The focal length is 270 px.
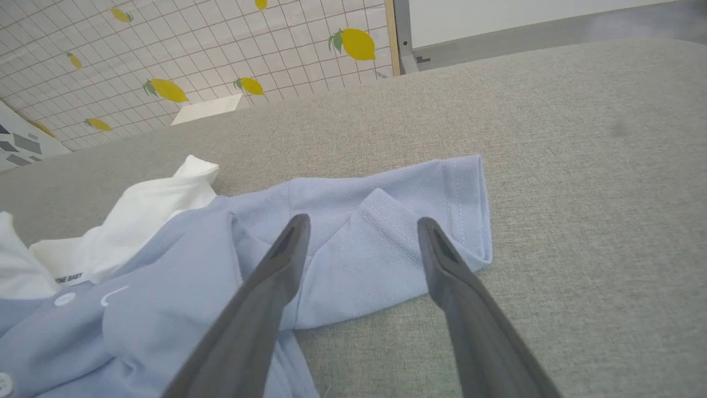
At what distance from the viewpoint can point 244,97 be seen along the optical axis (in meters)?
0.830

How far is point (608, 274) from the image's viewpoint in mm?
131

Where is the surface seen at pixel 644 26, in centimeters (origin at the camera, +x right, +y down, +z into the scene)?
(94.0, -55.7, 82.6)

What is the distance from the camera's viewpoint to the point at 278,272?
7.8 centimetres

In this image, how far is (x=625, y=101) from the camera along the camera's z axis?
0.201m

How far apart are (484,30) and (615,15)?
40.6 cm

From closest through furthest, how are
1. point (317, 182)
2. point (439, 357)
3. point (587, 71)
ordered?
point (439, 357) → point (317, 182) → point (587, 71)

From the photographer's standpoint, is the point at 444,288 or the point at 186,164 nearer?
the point at 444,288

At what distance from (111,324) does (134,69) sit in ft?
3.052

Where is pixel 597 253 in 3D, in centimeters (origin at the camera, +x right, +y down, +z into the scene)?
(12.5, 2.9, 13.7)

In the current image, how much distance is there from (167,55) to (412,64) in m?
0.701

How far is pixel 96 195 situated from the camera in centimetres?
26.6

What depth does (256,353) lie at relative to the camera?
64 millimetres

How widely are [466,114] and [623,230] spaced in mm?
130

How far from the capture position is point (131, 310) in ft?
0.414

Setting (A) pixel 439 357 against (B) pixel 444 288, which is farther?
(A) pixel 439 357

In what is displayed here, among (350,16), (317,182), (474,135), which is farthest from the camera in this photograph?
(350,16)

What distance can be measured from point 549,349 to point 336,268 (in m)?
0.104

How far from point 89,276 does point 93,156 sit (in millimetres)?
240

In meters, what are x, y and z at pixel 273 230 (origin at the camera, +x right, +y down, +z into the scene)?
(-0.051, 0.021, 0.171)

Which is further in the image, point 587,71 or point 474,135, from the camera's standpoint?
point 587,71

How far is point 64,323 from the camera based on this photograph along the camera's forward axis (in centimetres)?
12.8

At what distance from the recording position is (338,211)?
17.4 centimetres
